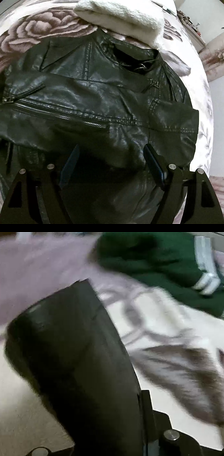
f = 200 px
**Question:** how far away is the blanket located at (1, 415) from the camera in this shot
Report lengths in centimetres. No need to be exact. Number only.
**Answer:** 19

**Question:** the camera and pixel (223, 379) less than 10 cm apart?
**Answer:** no

**Question:** From the viewpoint of this shot, is pixel (48, 453) under 20 cm away?
**Answer:** yes

**Question:** Does pixel (119, 251) appear closer to the camera than pixel (195, 415) in this picture?
**Answer:** no

**Question:** Which is closer: pixel (216, 238), pixel (190, 256)?
**Answer:** pixel (190, 256)

**Question:** For this image, determine the depth of pixel (175, 244). Report lengths in centimetres. No need to be exact. Number only.
**Answer:** 36

